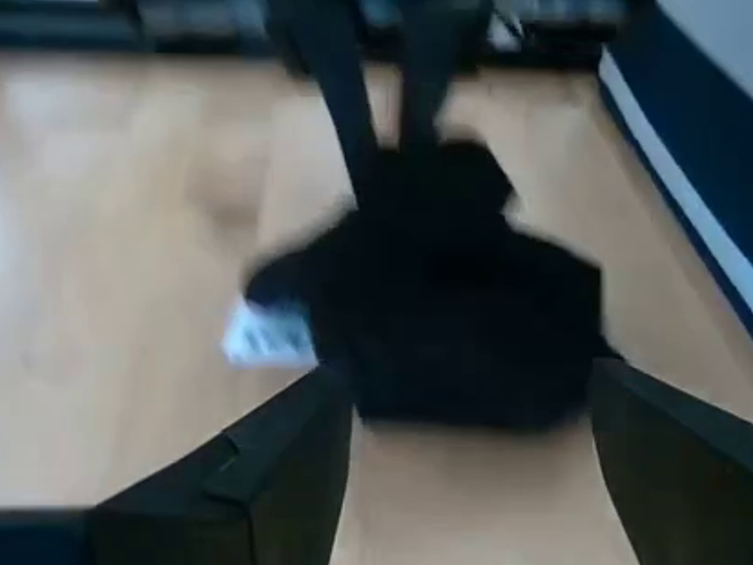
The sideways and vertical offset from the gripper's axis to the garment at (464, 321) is 0.6 cm to the right and 2.4 cm down.
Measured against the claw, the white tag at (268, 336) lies left.
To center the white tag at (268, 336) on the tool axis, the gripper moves 7.6 cm to the left and 5.7 cm down.
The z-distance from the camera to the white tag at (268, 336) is 26.8 cm.
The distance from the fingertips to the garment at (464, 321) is 9.3 cm.
